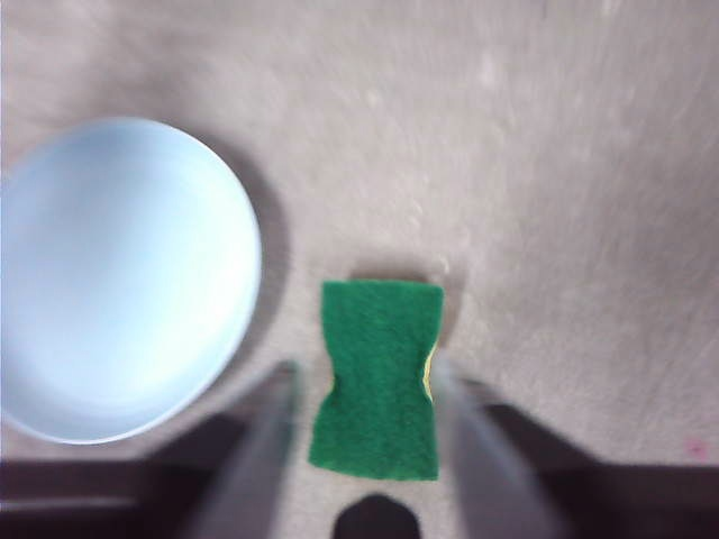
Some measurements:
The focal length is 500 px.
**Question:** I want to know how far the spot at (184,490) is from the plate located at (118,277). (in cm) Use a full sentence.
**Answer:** Going straight from the spot at (184,490) to the plate located at (118,277) covers 29.7 centimetres.

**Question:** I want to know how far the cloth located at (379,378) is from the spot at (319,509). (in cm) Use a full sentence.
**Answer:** Going straight from the cloth located at (379,378) to the spot at (319,509) covers 8.7 centimetres.

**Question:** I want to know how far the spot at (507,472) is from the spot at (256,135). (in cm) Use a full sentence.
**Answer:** Going straight from the spot at (507,472) to the spot at (256,135) covers 30.4 centimetres.

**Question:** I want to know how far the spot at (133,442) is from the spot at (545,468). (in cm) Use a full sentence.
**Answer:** Going straight from the spot at (133,442) to the spot at (545,468) covers 29.1 centimetres.

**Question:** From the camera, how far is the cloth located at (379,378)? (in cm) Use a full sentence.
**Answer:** The depth of the cloth located at (379,378) is 25.8 centimetres.

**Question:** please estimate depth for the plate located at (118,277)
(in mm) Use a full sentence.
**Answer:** Looking through the camera, the plate located at (118,277) is about 324 millimetres away.

